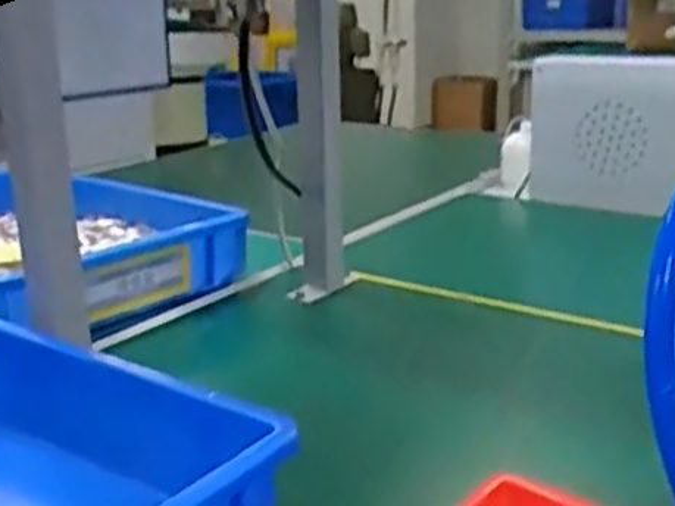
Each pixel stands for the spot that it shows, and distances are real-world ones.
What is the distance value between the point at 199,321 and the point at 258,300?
74 millimetres

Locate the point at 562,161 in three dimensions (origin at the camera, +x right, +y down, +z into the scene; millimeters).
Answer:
(296, -121, 1201)

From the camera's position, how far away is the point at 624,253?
1.09 m

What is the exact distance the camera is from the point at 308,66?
888 mm

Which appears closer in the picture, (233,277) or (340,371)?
(340,371)

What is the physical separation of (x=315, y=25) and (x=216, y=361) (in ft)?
1.09

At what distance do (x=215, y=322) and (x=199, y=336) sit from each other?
31mm

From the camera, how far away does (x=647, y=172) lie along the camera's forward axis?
1172 millimetres

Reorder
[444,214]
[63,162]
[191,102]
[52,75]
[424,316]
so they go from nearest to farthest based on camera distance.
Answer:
[52,75], [63,162], [424,316], [444,214], [191,102]

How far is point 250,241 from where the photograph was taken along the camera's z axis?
3.158 feet

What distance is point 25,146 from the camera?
2.315ft

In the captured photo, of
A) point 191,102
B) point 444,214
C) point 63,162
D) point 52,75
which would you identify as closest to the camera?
point 52,75

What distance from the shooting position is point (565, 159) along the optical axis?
1.20 metres

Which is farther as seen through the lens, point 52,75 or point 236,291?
point 236,291

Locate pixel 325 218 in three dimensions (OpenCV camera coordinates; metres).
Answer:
(-0.012, -0.035, 0.924)

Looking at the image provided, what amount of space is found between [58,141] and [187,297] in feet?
0.65

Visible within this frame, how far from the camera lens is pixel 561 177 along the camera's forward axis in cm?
121.5

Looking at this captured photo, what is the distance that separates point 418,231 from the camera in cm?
113.1

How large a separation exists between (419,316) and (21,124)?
41.4 cm

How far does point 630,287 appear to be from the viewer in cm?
107.3

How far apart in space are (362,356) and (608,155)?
0.53 m

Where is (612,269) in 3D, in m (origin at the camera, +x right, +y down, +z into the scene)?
(0.324, 0.020, 1.078)

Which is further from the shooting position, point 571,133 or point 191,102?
point 191,102
